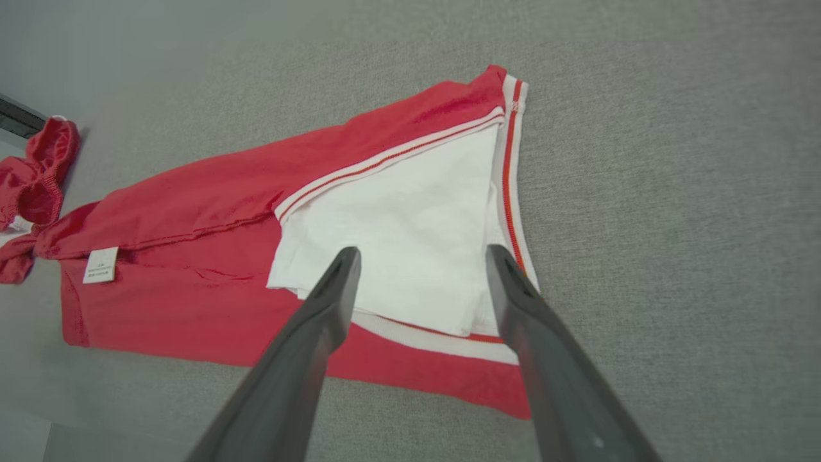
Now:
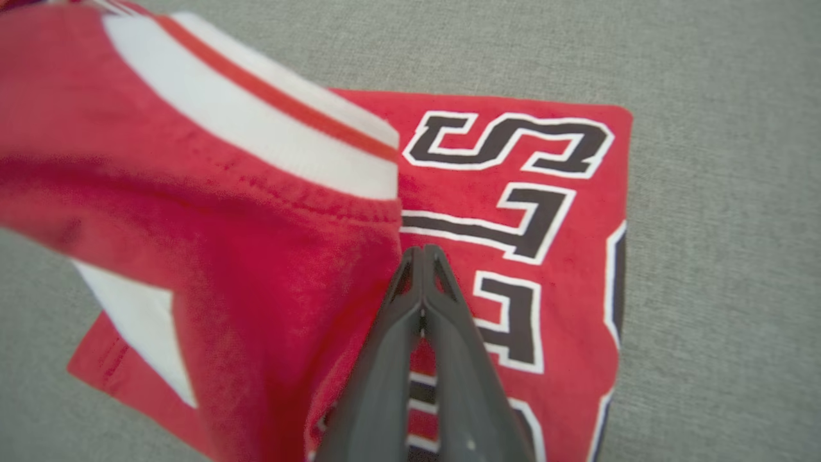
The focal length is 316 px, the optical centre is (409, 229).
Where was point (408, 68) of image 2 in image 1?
[282, 114]
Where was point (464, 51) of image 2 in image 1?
[310, 90]
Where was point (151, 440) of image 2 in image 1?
[207, 365]
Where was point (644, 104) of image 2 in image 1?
[408, 76]
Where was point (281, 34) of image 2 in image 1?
[215, 124]
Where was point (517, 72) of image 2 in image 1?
[339, 89]
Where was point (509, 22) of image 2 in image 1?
[332, 59]
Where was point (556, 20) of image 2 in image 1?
[358, 45]
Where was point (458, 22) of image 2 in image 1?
[305, 72]
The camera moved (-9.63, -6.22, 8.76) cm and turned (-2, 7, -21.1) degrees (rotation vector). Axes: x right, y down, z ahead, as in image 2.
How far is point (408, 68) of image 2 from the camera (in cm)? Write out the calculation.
Same point in image 1: (282, 114)
Lens distortion: small
Corrected for the turn = (282, 114) rotated by (2, -7, 21.1) degrees = (290, 47)
Disparity in x = 290 - 408 = -118 px
Pixels from centre = 290 - 409 = -119 px
Depth = (focal length × move right - pixels from centre × move ahead) / disparity = (316 × (-9.63) - (-119) × 8.76) / (-118) = (-3043.08 - (-1042.44)) / (-118) = -2000.64 / (-118) = 17.0 cm
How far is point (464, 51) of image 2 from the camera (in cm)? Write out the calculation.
Same point in image 1: (310, 90)
Lens distortion: small
Corrected for the turn = (310, 90) rotated by (2, -7, 21.1) degrees = (328, 36)
Disparity in x = 328 - 464 = -136 px
Pixels from centre = 328 - 409 = -81 px
Depth = (focal length × move right - pixels from centre × move ahead) / disparity = (316 × (-9.63) - (-81) × 8.76) / (-136) = (-3043.08 - (-709.56)) / (-136) = -2333.52 / (-136) = 17.2 cm
